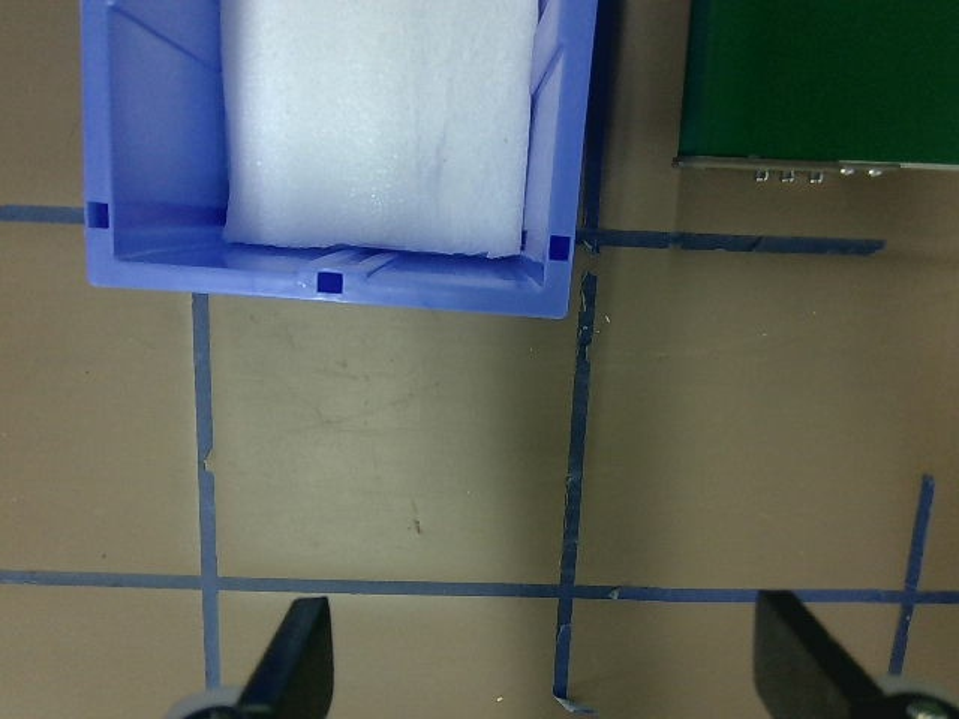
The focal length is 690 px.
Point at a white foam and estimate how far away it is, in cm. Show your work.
Location: (378, 113)
Opposite edges: (228, 128), (528, 128)
Span in the image = 528 - 228 = 300 px
Real span ≈ 16.3 cm
Depth = focal length · real span / span in the image = 690 · 16.3 / 300 = 37.5 cm
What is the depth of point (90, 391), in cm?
43.6
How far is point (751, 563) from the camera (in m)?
0.472
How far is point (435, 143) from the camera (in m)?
0.382
